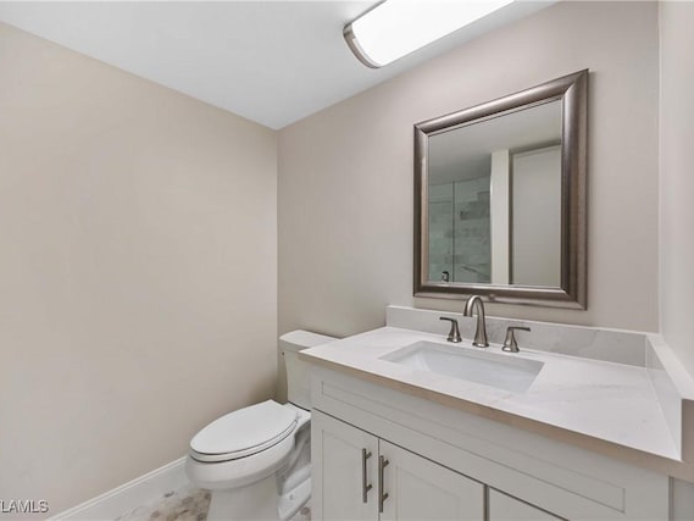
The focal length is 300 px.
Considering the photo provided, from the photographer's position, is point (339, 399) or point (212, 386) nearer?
point (339, 399)

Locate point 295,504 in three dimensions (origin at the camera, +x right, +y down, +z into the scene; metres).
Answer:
(-0.25, 1.20, 1.49)

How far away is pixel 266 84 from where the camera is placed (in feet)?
5.33

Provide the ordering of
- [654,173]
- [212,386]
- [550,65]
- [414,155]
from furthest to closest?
1. [212,386]
2. [414,155]
3. [550,65]
4. [654,173]

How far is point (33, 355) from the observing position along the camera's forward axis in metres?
1.28

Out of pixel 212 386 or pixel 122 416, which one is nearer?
pixel 122 416

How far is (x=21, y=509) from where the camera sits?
125cm

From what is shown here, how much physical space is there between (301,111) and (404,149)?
2.65 feet

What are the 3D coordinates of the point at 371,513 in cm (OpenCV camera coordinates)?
(8, 78, 93)

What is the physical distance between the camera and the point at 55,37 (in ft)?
4.25

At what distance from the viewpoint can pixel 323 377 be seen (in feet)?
3.61

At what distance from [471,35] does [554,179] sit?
2.26ft

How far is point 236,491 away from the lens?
4.35 ft

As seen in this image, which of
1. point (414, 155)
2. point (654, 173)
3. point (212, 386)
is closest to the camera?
point (654, 173)

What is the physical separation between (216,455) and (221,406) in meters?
0.67

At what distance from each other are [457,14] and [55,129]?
1.70 m

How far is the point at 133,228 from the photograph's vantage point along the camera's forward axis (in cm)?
154

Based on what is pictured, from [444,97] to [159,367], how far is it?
1.96 meters

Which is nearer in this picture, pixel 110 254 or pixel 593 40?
pixel 593 40

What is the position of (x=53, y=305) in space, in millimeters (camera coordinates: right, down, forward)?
(-1254, 193, 1321)

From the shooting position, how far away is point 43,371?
1303mm

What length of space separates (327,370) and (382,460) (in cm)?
33

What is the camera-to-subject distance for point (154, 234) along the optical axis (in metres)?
1.61
